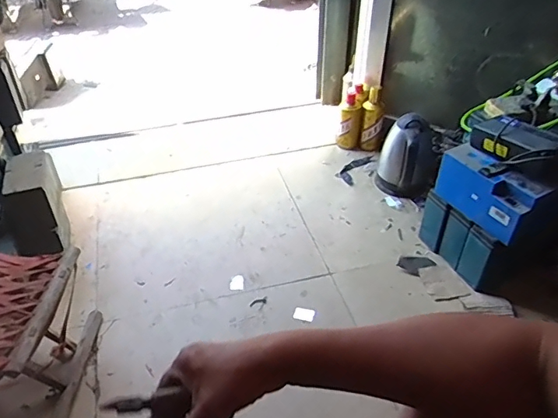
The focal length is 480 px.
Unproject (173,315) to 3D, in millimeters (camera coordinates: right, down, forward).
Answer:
(-254, 258, 1152)

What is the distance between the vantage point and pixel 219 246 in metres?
1.336

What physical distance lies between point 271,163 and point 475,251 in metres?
0.701

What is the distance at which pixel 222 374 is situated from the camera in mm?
447

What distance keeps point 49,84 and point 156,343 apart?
5.130ft

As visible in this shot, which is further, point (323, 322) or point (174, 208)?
point (174, 208)

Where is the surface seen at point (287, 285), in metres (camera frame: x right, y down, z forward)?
(0.021, 0.194, 1.227)

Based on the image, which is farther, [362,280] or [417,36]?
[417,36]

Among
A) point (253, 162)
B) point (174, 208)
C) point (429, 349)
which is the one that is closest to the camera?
point (429, 349)

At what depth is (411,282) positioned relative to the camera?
1.214 meters

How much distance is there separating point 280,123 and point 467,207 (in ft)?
2.875

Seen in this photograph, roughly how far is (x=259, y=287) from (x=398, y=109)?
82.1 centimetres

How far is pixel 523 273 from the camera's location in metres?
1.187

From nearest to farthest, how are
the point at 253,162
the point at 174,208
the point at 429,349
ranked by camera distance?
the point at 429,349 < the point at 174,208 < the point at 253,162

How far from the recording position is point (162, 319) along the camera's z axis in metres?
1.141

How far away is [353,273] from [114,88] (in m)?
1.603

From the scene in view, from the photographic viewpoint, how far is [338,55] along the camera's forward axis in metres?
1.756

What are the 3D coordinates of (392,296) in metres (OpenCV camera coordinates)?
(0.275, 0.213, 1.194)

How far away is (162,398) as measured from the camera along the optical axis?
471mm

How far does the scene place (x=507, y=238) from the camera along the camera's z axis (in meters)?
1.079

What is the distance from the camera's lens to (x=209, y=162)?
1.661 metres

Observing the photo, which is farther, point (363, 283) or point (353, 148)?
point (353, 148)

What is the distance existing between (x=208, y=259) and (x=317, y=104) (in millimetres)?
886
